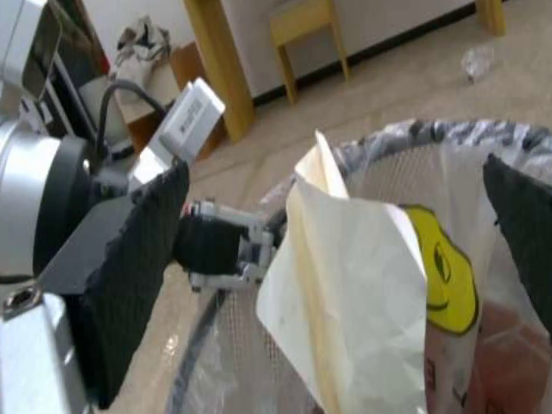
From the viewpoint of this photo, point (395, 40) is 2150 mm away.
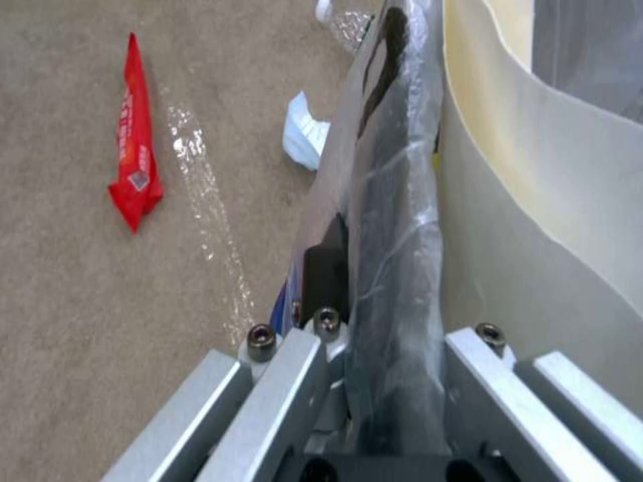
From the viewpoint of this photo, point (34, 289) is 398 mm away.
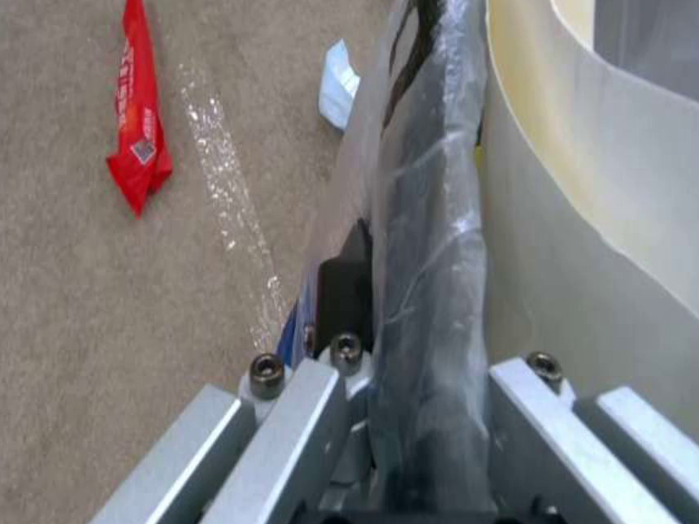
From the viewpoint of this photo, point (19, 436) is 348 mm away.
